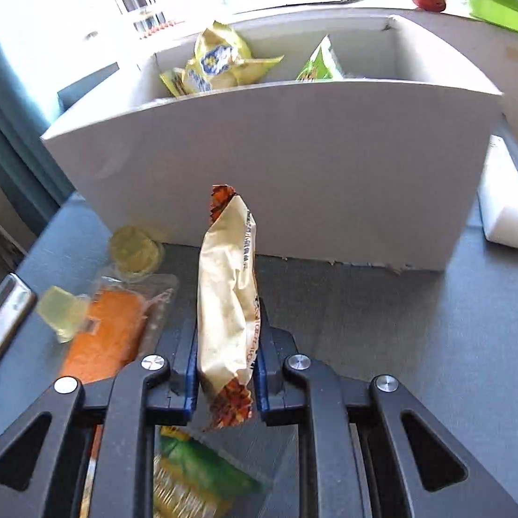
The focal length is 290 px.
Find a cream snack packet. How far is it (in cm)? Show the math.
Location: (228, 298)
Opposite edges: (197, 306), (259, 307)
Size in pixels = sqrt((259 - 197)**2 + (307 - 306)**2) = 62 px
Physical size ~ 1.8 cm
Depth = focal length * physical size / size in pixels = 290 * 1.8 / 62 = 8.4 cm
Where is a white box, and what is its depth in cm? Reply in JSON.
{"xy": [298, 172], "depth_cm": 13.6}
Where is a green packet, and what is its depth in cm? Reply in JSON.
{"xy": [322, 62], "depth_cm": 17.6}
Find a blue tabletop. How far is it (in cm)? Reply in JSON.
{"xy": [438, 331], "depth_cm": 12.5}
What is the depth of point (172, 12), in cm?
81.8
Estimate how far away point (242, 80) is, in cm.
24.2
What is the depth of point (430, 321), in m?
0.131
